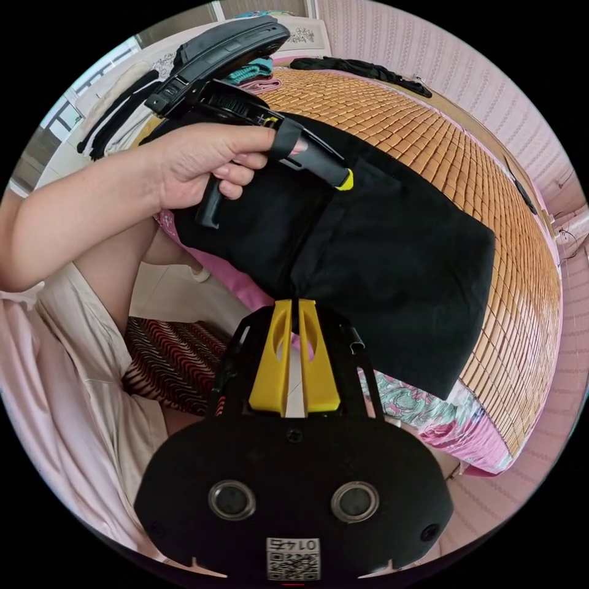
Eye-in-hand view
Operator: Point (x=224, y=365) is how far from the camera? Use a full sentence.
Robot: The camera's distance to point (x=224, y=365) comes out to 7.2 cm.
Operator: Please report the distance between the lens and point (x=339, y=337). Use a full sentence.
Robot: Relative to the camera, point (x=339, y=337) sits at a depth of 8.7 cm.
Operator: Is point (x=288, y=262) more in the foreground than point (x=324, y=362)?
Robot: nope
